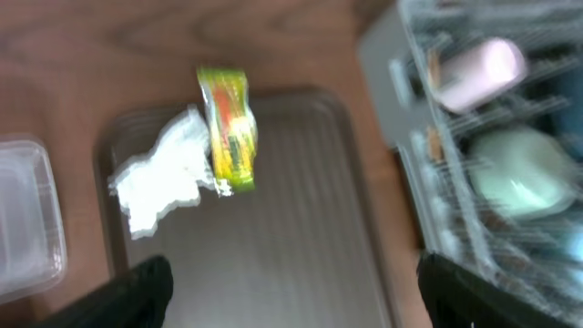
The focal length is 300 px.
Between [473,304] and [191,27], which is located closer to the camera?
[473,304]

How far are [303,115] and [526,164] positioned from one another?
27.7 cm

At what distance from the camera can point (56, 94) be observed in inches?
12.33

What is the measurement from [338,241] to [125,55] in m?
0.337

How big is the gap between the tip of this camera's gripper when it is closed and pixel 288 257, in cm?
26.6

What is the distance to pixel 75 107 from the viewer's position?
316 millimetres

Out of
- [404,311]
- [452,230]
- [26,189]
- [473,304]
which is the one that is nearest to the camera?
[473,304]

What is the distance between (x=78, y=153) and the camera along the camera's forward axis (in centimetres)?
30.9

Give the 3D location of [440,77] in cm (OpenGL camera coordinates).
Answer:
(20.3, 12.0, -40.7)

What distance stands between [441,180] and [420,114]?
83 mm

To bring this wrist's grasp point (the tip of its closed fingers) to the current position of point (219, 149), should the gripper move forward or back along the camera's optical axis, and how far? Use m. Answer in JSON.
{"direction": "forward", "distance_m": 0.231}

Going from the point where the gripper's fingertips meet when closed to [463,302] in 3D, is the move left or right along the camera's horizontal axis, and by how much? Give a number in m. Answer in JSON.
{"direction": "right", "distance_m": 0.043}

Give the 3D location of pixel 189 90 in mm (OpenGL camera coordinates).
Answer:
(-125, 88, -353)

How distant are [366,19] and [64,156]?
43.1 centimetres

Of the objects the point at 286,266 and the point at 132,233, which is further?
the point at 286,266

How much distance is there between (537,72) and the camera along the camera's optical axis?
46.6 centimetres

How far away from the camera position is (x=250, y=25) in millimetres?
390

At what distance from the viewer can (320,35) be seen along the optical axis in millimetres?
418

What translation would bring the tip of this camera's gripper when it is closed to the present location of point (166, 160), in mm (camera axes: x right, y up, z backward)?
(-132, 38, -213)

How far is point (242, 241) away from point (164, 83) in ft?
0.677

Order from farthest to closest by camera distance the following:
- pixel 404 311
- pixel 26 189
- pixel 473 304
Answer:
1. pixel 404 311
2. pixel 26 189
3. pixel 473 304

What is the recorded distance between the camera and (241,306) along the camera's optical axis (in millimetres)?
327

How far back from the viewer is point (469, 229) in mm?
318

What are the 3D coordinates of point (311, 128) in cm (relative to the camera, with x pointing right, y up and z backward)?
(2.2, 4.6, -38.7)

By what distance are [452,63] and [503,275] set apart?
1.013ft

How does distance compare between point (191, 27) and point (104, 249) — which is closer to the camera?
point (104, 249)

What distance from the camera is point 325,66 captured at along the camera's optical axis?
1.349 feet
